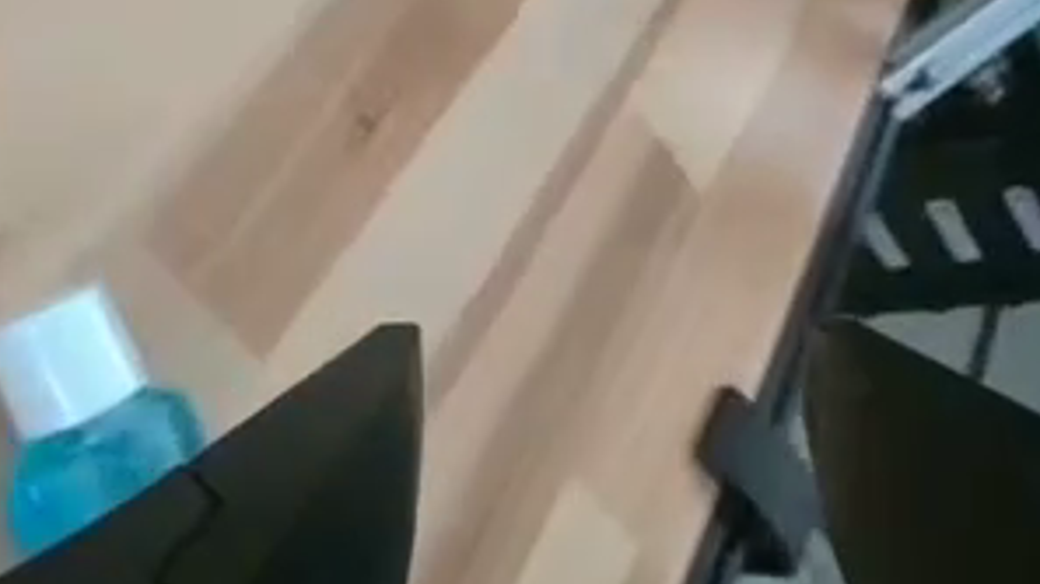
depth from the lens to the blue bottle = 19 cm
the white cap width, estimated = 2 cm
